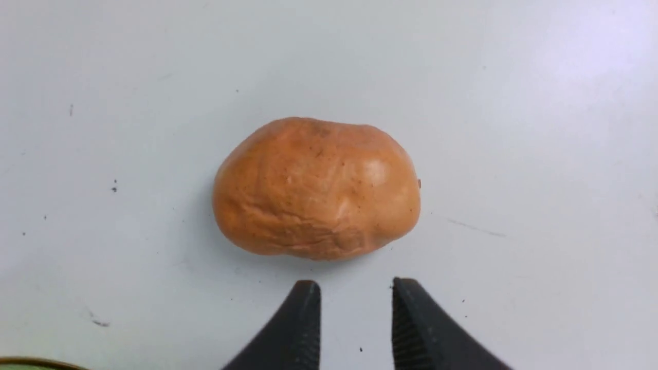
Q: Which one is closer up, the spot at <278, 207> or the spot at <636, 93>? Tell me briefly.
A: The spot at <278, 207>, it seems.
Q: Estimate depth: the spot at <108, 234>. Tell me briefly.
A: Depth: 241 millimeters.
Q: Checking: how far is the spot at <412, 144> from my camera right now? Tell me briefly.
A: Estimated at 230 millimeters.
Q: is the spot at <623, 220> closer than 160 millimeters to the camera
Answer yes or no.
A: No
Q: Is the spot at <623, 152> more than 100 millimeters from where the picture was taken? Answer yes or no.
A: Yes
